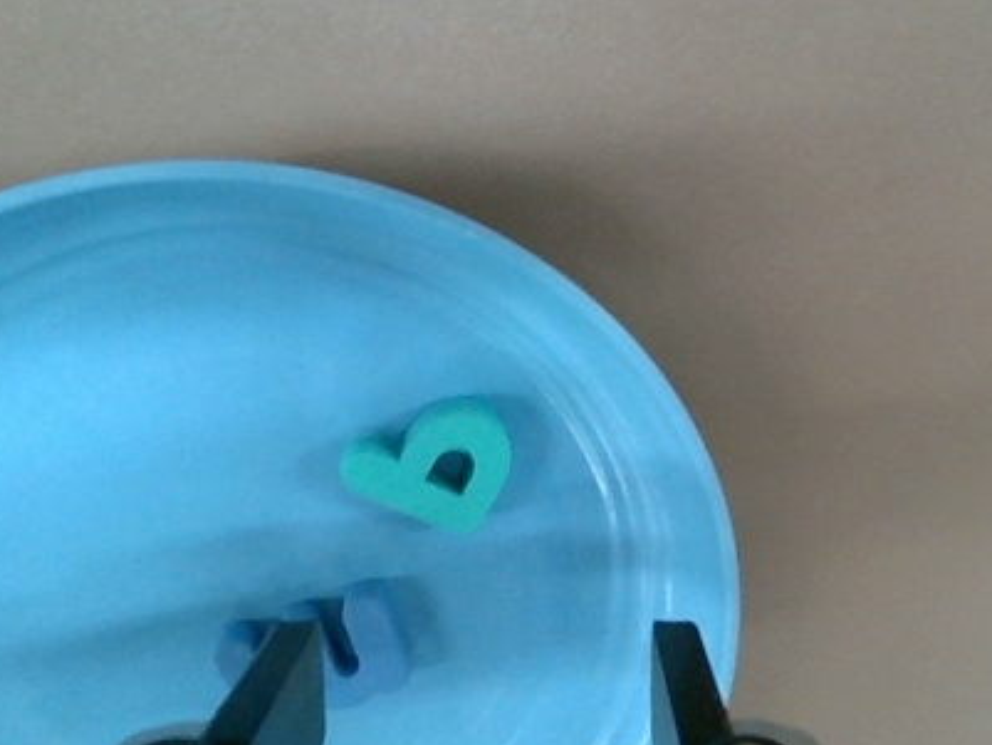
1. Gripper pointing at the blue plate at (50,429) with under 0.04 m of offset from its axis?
No
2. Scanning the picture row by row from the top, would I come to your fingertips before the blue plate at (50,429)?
No
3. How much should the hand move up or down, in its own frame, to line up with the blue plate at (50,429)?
Up by 0.037 m
